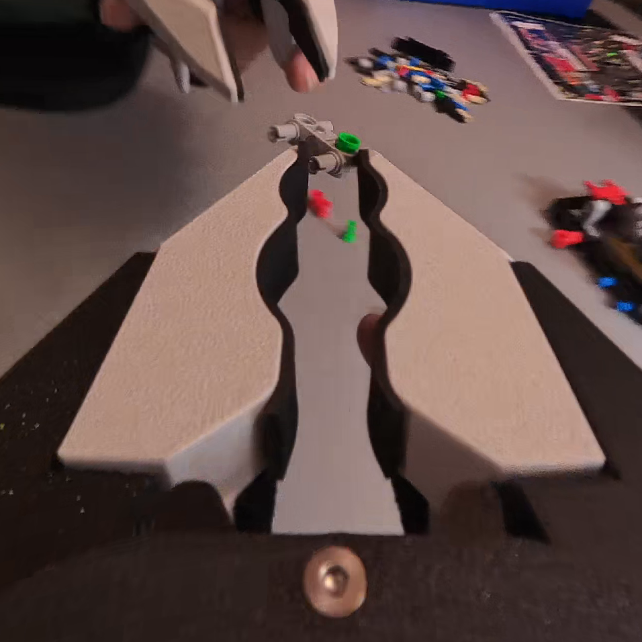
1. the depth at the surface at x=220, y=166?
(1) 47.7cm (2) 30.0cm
2
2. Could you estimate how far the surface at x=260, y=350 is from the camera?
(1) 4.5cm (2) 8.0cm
2
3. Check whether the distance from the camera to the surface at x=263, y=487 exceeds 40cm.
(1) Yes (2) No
2
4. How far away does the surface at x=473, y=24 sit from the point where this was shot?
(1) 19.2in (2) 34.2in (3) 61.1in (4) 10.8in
1
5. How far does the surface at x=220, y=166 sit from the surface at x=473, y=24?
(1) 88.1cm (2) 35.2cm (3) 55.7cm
2
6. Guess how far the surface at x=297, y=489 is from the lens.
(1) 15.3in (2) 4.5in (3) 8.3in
3
